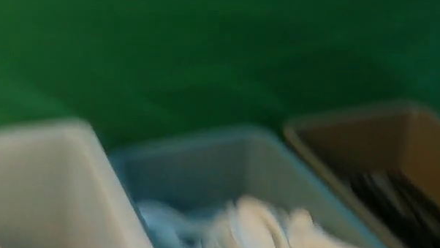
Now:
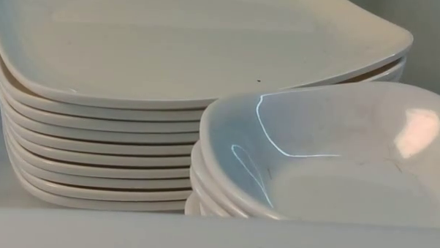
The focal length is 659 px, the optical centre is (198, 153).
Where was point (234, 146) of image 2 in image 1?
out of view
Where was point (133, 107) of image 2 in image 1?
out of view
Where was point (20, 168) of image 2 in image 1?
out of view
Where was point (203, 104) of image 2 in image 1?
out of view
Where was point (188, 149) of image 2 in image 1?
out of view
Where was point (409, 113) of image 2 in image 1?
out of view
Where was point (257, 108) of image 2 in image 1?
out of view
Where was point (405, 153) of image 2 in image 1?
out of view
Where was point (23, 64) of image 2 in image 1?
out of view
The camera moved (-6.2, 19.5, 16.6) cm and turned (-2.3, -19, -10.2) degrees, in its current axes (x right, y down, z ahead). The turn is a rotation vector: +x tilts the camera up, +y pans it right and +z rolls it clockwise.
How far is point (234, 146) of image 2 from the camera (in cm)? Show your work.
Match in image 1: out of view, so can't triangulate
Depth: about 29.6 cm
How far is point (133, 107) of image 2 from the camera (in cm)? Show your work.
Match in image 1: out of view, so can't triangulate
Depth: about 33.9 cm
